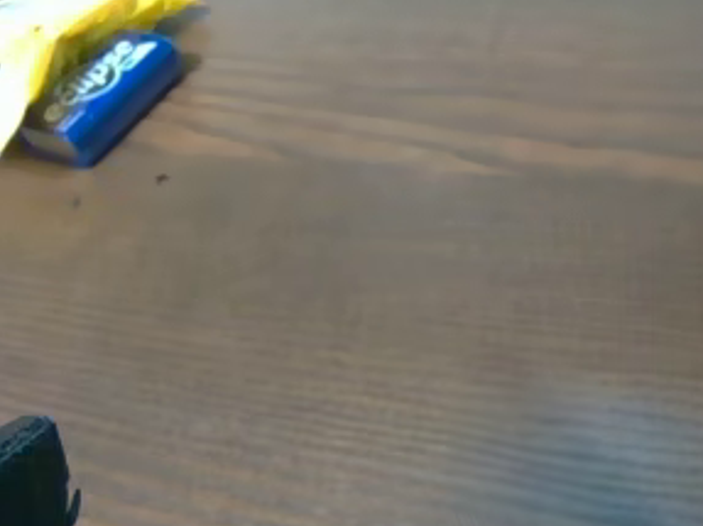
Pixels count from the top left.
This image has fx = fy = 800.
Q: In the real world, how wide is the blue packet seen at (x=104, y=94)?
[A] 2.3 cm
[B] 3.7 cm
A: B
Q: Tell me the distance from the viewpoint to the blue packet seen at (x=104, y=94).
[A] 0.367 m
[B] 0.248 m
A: A
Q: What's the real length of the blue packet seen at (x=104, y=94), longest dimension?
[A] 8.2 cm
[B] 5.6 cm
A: A
